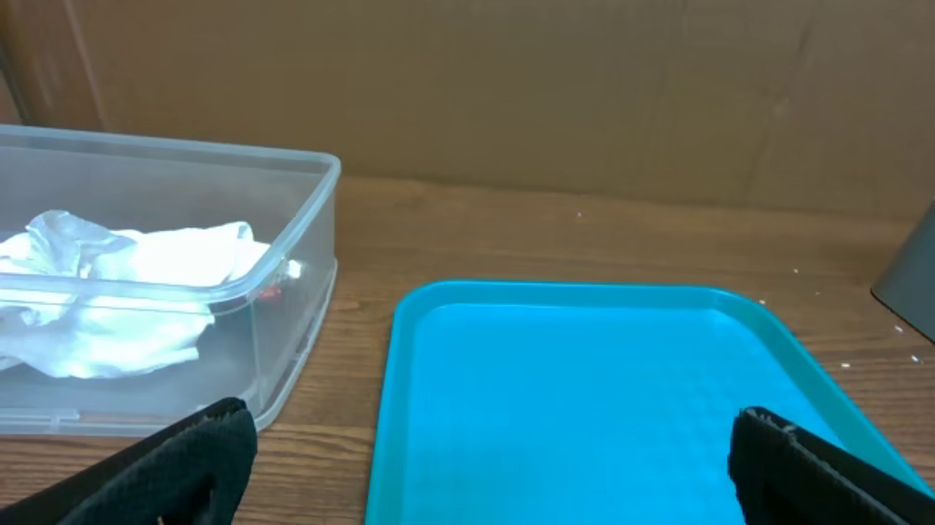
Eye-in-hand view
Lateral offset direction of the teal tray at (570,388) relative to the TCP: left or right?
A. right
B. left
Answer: A.
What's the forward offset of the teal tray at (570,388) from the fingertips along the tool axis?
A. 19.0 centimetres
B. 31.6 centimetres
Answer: A.
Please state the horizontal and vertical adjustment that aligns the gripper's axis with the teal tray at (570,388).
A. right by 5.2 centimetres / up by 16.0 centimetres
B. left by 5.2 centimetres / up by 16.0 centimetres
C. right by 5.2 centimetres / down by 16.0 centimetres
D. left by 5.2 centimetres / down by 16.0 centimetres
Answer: C.
